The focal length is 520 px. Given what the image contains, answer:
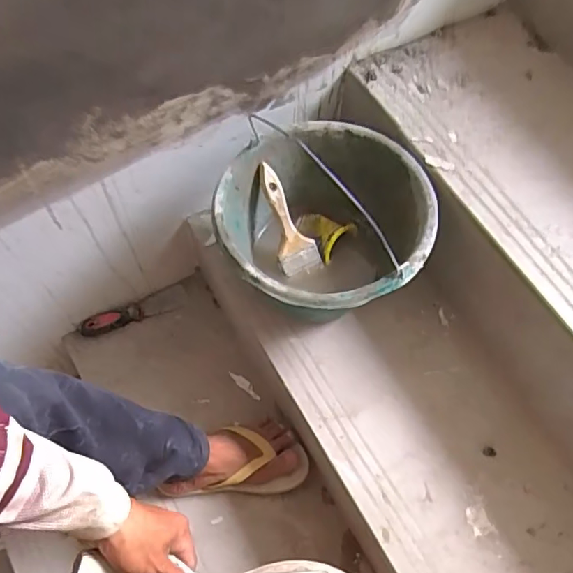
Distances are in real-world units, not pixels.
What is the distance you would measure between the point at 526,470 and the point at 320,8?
0.650 metres

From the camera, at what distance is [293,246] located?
30.13 inches

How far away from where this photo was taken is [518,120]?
731 millimetres

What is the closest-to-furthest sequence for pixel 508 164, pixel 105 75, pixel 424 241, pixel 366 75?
1. pixel 105 75
2. pixel 424 241
3. pixel 508 164
4. pixel 366 75

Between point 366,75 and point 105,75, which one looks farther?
point 366,75

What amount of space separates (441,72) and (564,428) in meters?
0.524

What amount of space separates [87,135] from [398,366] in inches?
20.08

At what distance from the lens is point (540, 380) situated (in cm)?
69.4

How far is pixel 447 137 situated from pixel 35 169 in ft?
1.720

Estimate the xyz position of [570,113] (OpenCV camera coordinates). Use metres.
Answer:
(0.368, -0.219, 0.723)

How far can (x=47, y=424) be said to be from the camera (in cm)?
46.8

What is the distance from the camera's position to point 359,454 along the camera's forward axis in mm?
697

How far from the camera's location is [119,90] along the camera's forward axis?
0.614 metres

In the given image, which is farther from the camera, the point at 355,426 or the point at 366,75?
the point at 366,75

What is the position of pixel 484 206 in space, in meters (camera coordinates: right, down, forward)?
(0.248, -0.095, 0.684)

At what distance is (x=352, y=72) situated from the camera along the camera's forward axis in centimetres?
78.8

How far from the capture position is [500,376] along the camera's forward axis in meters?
0.723

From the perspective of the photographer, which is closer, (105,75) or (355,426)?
(105,75)

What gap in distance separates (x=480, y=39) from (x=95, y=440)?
784 millimetres

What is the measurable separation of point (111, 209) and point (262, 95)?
263 millimetres

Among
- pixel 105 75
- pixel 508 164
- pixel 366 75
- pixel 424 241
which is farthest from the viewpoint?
pixel 366 75

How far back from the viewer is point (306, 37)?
28.59 inches

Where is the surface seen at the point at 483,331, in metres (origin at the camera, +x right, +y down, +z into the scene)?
(0.275, 0.067, 0.742)
